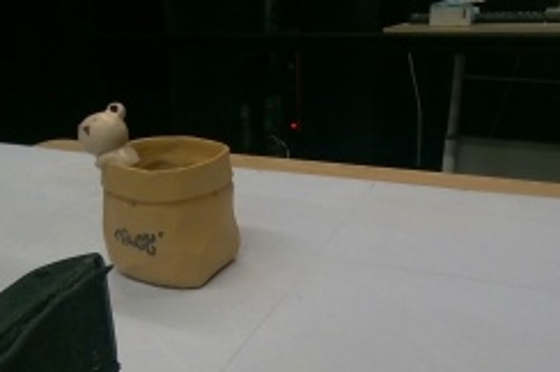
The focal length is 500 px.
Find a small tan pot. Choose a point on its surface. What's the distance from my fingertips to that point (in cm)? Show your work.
Where the fingertips would meet: pixel (352, 285), depth ≈ 11.2 cm
Small tan pot: pixel (170, 221), depth ≈ 28.4 cm
Forward = object depth − fingertip depth = 28.4 − 11.2 = 17.2 cm
Right of the fingertips ≈ -9.0 cm
Down from the fingertips ≈ -2.6 cm
Total distance = √(forward² + right² + down²) = √(17.2² + (-9.0)² + (-2.6)²) = 19.6 cm
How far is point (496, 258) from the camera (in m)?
0.328
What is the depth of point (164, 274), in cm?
30.0
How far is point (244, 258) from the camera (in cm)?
34.0
